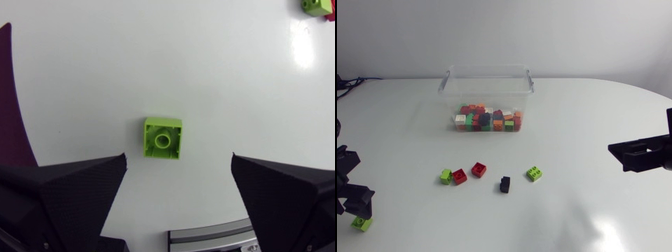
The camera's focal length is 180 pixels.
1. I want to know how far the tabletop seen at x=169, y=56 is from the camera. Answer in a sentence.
Relative to the camera, the tabletop seen at x=169, y=56 sits at a depth of 15.6 centimeters.
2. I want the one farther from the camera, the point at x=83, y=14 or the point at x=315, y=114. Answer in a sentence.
When the point at x=83, y=14 and the point at x=315, y=114 are compared by camera distance, the farther is the point at x=315, y=114.
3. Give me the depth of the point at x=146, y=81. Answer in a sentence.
In camera coordinates, the point at x=146, y=81 has a depth of 16.4 centimeters.
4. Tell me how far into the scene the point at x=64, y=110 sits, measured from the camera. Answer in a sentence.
Looking through the camera, the point at x=64, y=110 is about 17.5 centimeters away.
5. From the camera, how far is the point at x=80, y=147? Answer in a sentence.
The camera sees the point at x=80, y=147 at a depth of 18.7 centimeters.
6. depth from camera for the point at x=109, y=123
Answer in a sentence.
The z-distance from the camera to the point at x=109, y=123 is 17.7 centimeters.
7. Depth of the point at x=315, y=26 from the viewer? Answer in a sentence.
The z-distance from the camera to the point at x=315, y=26 is 13.2 centimeters.
